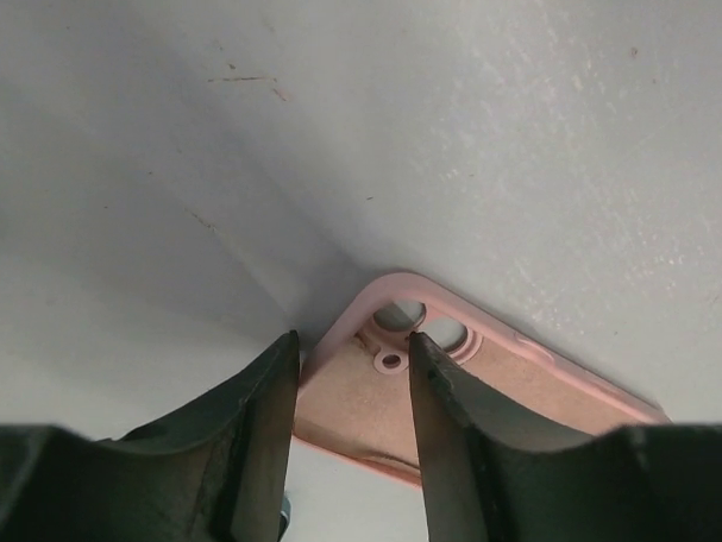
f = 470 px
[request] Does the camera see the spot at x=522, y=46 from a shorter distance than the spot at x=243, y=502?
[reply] no
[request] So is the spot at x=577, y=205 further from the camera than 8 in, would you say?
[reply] no
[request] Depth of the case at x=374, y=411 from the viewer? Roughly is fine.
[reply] approx. 7 in
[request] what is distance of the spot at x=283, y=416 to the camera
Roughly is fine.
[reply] approx. 4 in
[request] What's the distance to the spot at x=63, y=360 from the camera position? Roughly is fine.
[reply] approx. 6 in
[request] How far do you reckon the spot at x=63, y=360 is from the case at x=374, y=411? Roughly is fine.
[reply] approx. 4 in
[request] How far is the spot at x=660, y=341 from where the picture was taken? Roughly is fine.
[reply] approx. 7 in
